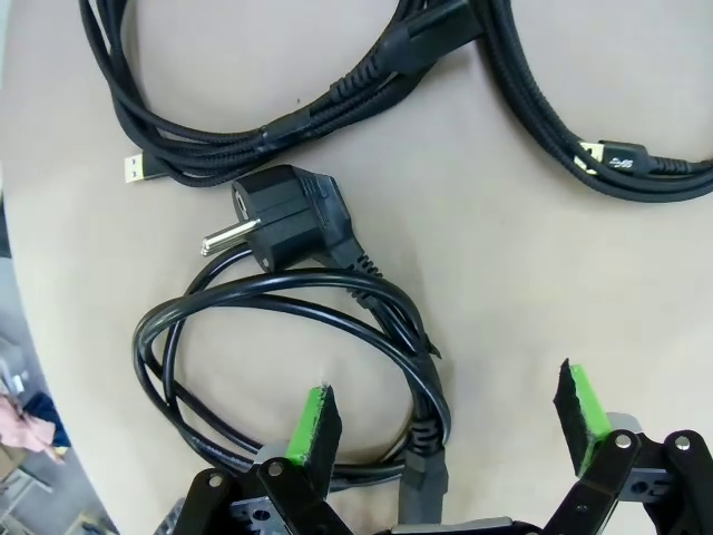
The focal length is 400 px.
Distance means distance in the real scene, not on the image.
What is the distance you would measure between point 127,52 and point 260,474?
190mm

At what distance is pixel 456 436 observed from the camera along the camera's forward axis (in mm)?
197

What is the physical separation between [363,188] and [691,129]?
0.505 feet

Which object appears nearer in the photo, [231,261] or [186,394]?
[231,261]

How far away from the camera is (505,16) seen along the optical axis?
4.71 inches

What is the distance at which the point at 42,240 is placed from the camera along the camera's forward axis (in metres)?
0.198

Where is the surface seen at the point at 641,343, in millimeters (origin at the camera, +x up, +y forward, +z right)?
(-35, 165, 141)

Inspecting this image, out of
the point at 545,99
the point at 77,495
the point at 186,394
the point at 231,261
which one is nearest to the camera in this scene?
the point at 545,99

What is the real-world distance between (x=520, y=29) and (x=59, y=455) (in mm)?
2711

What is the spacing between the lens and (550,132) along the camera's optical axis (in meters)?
0.129

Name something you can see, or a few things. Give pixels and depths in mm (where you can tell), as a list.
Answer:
- round-pin plug (284, 223): 136 mm
- smooth power cord (292, 282)

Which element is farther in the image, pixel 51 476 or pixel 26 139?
pixel 51 476

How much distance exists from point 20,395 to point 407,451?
2.317 m

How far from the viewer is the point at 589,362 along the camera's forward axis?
172 millimetres

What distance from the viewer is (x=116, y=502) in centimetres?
29.0

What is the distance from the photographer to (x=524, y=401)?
0.605 ft

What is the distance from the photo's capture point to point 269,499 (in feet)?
0.285

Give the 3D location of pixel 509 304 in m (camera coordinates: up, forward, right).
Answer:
(-0.014, 0.169, 0.067)
